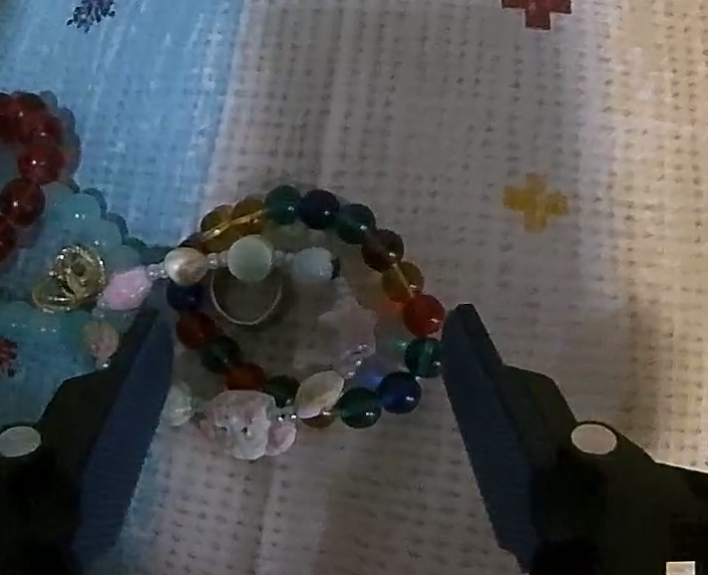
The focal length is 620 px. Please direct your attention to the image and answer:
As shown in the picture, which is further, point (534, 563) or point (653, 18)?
point (653, 18)

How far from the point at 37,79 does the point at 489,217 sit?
14.6cm

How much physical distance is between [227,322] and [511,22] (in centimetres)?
11.0

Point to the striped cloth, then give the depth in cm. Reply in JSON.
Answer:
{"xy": [666, 23], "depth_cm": 14.8}

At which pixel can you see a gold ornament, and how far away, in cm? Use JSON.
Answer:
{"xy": [69, 277], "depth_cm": 15.3}

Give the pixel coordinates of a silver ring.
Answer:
(247, 298)

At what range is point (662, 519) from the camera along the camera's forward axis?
67mm

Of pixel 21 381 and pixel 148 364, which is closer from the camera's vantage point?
pixel 148 364

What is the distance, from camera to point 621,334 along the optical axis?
0.445 ft

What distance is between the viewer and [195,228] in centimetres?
15.5

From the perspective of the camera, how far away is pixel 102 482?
7.9 centimetres

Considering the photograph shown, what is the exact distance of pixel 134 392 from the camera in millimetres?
97

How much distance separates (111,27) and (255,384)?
122 millimetres

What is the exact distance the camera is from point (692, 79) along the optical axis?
0.475 feet

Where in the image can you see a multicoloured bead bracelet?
(307,312)

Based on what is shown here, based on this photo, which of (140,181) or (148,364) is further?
(140,181)

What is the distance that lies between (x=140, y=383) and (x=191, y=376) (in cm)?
4.7

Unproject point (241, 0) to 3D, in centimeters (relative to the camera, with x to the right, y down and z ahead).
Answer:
(-3.3, -8.5, 16.7)

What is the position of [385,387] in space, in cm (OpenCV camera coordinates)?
(0.7, 2.3, 13.7)

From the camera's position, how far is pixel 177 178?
0.519ft

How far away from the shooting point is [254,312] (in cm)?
14.7
